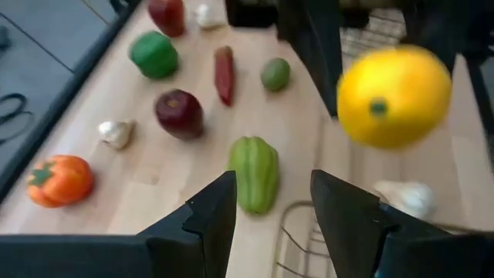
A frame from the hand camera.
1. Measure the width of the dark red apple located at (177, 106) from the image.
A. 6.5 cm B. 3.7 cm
A
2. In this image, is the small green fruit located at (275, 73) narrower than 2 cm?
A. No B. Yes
A
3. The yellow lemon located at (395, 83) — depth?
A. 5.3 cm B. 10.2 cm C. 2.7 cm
B
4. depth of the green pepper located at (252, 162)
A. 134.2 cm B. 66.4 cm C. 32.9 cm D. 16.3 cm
C
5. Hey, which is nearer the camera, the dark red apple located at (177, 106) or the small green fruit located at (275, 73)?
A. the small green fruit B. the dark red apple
B
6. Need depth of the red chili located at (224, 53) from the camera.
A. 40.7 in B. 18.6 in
B
